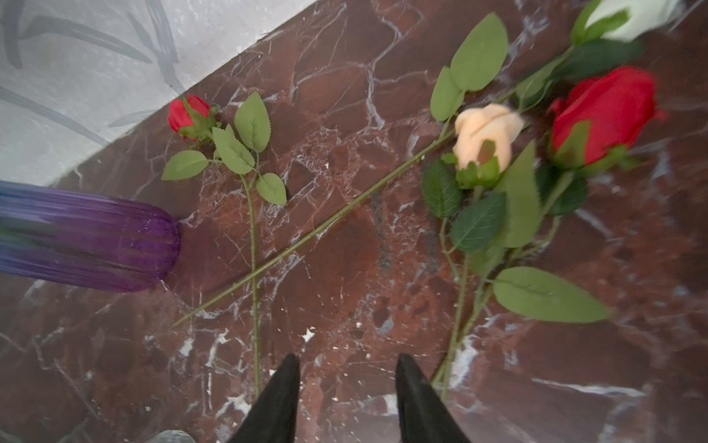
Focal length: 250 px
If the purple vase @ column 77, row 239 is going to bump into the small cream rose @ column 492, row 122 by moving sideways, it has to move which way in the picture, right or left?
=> right
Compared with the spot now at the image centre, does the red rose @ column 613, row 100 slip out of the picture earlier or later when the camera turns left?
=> earlier
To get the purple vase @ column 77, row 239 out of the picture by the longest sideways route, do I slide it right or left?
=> right
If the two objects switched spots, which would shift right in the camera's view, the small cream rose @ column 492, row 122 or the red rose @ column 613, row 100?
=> the small cream rose
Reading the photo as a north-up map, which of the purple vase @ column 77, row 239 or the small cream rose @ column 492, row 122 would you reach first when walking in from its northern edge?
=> the small cream rose
